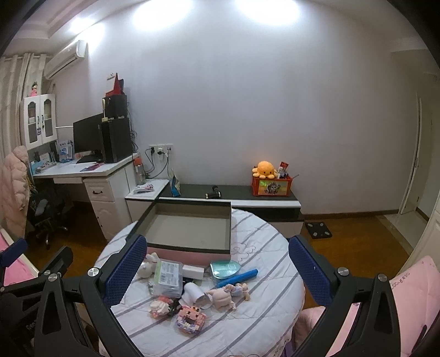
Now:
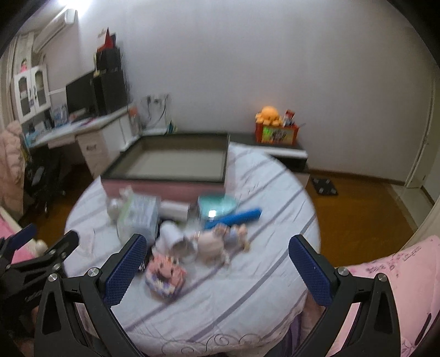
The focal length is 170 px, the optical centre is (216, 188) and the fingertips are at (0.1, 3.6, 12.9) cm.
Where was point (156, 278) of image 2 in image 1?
[185, 320]
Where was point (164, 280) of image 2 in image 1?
[191, 322]
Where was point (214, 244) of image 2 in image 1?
[224, 296]
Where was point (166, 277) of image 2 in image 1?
[193, 319]
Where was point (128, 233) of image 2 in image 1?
[160, 289]
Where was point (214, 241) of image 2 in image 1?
[224, 294]
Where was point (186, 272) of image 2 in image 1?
[206, 316]
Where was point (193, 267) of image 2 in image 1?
[209, 312]
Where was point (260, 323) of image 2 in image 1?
[259, 347]
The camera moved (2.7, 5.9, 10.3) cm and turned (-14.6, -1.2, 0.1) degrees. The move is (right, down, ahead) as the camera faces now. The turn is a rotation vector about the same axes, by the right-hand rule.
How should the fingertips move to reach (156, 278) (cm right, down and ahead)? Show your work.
Same point in image 1: (185, 320)
Lens distortion: significant, but it mostly cancels in the depth
Without the rotation = (185, 320) rotated by (14.6, 1.2, -0.1) degrees = (193, 261)
Shift in x = 193 − 156 = 37 px
Pixels from centre = 193 − 216 = -23 px
Depth = (focal length × move right − pixels from centre × move ahead) / shift = (170 × 2.7 − (-23) × 10.3) / 37 = (459 − (-236.9)) / 37 = 695.9 / 37 = 18.8 cm
Right of the camera ≈ -7.8 cm
Down from the camera ≈ 11.6 cm
Offset = (right, down, depth) − fingertips = (-7.8, 11.6, 18.8) − (0.1, 3.6, 12.9) = (-7.9, 8.0, 5.9) cm
If I closed now, would that point be between the fingertips? no
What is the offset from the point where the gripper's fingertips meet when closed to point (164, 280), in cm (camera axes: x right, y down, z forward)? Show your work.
Same point in image 1: (191, 322)
Lens distortion: significant, but it mostly cancels in the depth
Without the rotation = (191, 322) rotated by (14.6, 1.2, -0.1) degrees = (198, 262)
Shift in x = 198 − 164 = 34 px
Pixels from centre = 198 − 216 = -18 px
Depth = (focal length × move right − pixels from centre × move ahead) / shift = (170 × 2.7 − (-18) × 10.3) / 34 = (459 − (-185.4)) / 34 = 644.4 / 34 = 19.0 cm
Right of the camera ≈ -6.7 cm
Down from the camera ≈ 12.1 cm
Offset = (right, down, depth) − fingertips = (-6.7, 12.1, 19.0) − (0.1, 3.6, 12.9) = (-6.8, 8.5, 6.1) cm
If I closed now, would that point be between the fingertips? no
